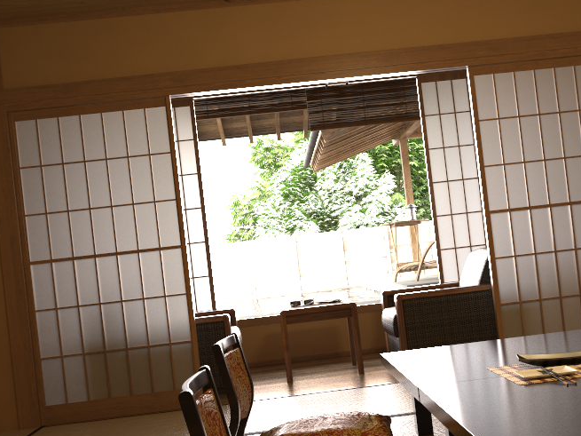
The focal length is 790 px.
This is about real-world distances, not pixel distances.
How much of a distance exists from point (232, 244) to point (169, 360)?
508 centimetres

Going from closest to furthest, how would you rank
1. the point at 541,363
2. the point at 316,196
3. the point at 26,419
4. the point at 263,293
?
1. the point at 541,363
2. the point at 26,419
3. the point at 263,293
4. the point at 316,196

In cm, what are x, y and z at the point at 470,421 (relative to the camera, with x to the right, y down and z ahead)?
(47, 53, 200)

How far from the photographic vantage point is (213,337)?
17.1 ft

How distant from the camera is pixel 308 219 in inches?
653

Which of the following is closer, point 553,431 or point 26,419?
point 553,431

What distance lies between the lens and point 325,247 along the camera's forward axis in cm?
1270

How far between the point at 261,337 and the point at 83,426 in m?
2.13

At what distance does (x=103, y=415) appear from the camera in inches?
191

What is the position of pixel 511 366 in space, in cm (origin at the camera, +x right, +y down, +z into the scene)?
(80, 53, 278)

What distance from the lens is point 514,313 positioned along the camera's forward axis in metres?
7.61

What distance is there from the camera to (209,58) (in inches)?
196

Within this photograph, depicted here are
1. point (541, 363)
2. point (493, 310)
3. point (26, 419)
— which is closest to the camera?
point (541, 363)

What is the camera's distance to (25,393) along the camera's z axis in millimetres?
4830

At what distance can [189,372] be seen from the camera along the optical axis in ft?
25.1

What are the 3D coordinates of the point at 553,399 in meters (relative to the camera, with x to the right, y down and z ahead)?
(0.73, 0.50, 2.14)

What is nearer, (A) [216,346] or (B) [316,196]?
(A) [216,346]

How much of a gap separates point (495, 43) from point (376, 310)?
8.28 feet

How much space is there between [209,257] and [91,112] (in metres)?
1.96

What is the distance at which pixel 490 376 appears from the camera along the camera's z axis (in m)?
2.64

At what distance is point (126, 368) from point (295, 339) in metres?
2.10

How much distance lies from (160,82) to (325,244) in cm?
797

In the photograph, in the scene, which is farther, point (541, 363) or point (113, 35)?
point (113, 35)
